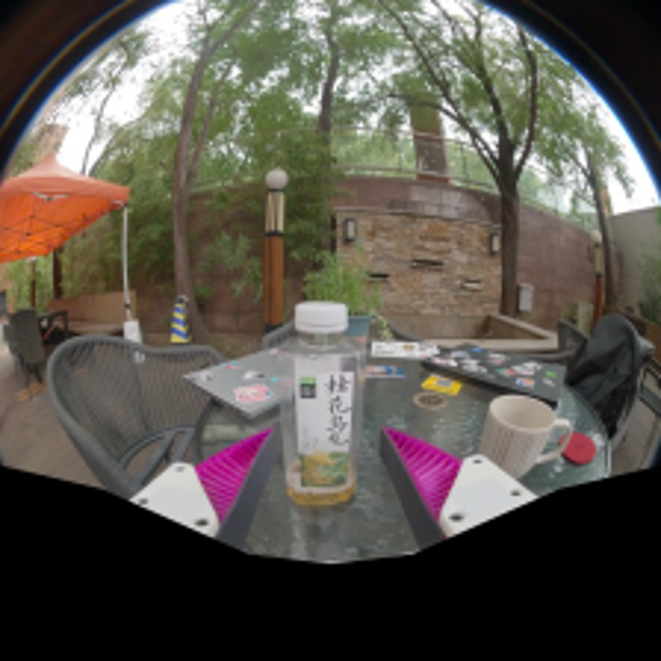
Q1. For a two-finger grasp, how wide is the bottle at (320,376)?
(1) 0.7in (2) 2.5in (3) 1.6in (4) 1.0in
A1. (2) 2.5in

